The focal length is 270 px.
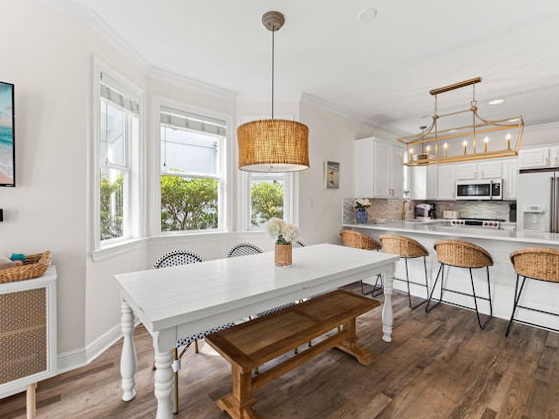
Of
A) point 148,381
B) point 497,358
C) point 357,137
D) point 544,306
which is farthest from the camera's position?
point 357,137

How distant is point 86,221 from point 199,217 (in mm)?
1432

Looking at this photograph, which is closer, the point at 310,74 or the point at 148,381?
the point at 148,381

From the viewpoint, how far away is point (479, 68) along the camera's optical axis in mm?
2915

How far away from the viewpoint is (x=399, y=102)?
12.9ft

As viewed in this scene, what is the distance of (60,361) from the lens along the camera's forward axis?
2002 mm

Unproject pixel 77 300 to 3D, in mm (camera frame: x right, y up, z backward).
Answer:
(-1559, -705, -2082)

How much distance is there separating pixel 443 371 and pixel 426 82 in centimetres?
302

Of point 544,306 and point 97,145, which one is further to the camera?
point 544,306

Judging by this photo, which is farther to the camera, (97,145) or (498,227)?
(498,227)

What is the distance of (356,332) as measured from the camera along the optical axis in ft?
9.03

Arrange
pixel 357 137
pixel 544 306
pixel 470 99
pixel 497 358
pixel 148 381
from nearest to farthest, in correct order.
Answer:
pixel 148 381, pixel 497 358, pixel 544 306, pixel 470 99, pixel 357 137

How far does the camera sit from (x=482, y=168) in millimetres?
5406

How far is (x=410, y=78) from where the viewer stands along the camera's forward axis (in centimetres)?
318

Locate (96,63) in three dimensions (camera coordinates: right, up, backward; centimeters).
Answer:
(-149, 119, -220)

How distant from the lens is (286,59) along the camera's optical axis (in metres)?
2.79

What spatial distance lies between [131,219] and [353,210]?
328 cm

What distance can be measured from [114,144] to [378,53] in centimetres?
269

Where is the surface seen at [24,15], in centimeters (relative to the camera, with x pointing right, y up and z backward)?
(-173, 132, -183)

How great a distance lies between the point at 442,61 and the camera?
2790mm

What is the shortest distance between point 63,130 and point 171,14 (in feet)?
3.96

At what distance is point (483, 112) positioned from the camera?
4.25m

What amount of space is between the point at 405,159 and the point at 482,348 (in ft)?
13.7
